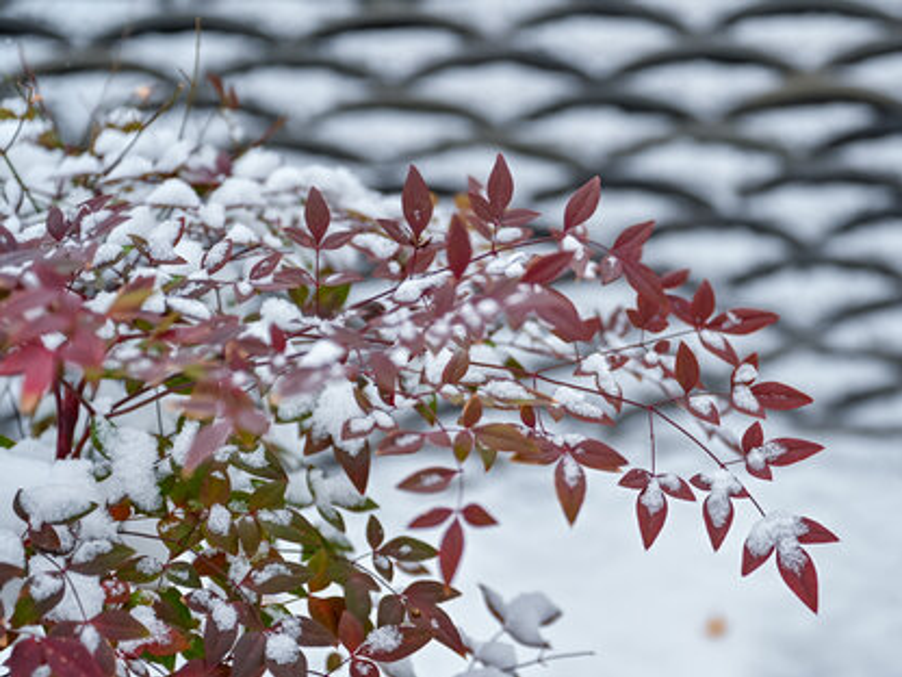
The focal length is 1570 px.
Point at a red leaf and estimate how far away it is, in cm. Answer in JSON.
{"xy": [404, 647], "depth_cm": 79.9}
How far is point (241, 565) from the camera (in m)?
0.81
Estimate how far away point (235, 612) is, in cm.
77.4
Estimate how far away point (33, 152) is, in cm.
101.6
